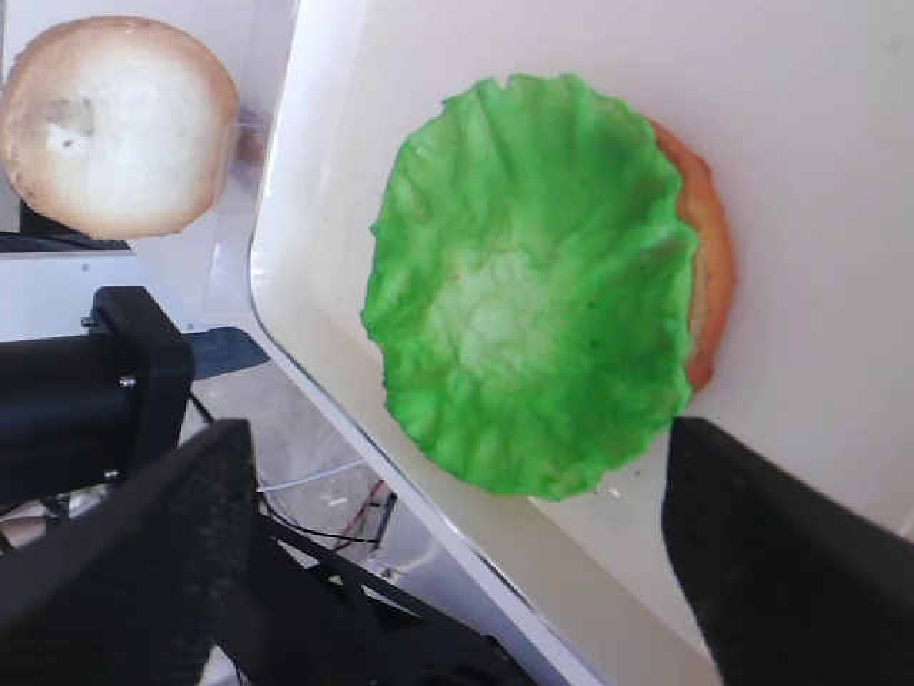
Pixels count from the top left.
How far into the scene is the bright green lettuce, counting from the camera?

Approx. 187 millimetres

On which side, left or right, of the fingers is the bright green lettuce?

Right

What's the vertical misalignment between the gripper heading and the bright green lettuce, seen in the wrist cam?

Up 1 millimetre

